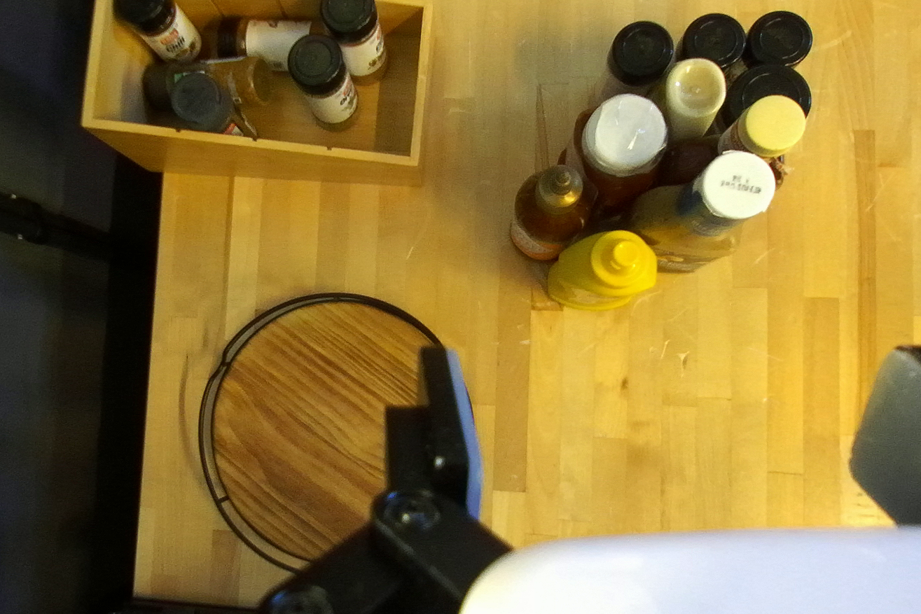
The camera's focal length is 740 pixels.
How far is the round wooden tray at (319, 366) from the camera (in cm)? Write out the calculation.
Real size ≈ 24.1 cm
Opposite edges: (250, 546), (352, 294)
Size in the image = √((352 − 250)² + (546 − 294)²) = 272 px
Depth = focal length × real size / size in the image = 740 × 24.1 / 272 = 65.6 cm
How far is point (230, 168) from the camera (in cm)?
67.8
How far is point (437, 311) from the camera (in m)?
0.669
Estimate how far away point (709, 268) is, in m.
0.637
